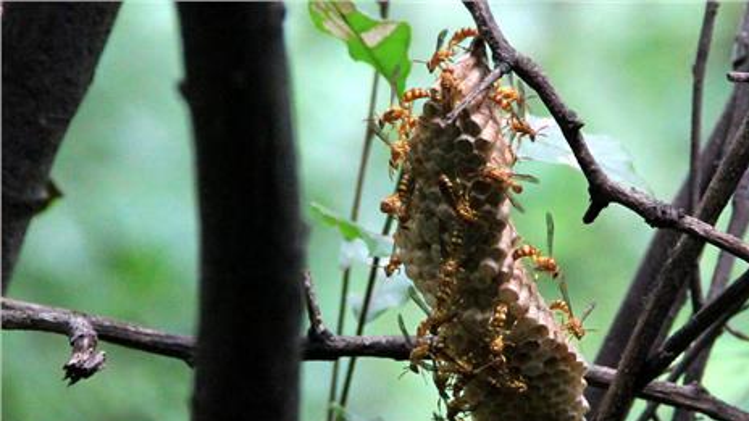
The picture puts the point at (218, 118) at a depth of 513 millimeters.
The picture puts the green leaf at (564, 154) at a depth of 765 millimeters.
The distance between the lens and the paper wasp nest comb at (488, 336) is 685 millimeters.
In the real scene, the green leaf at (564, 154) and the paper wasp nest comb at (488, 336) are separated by 115 millimeters, point to point.
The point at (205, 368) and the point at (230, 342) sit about 13 millimeters from each other.
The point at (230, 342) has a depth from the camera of 532 millimeters.
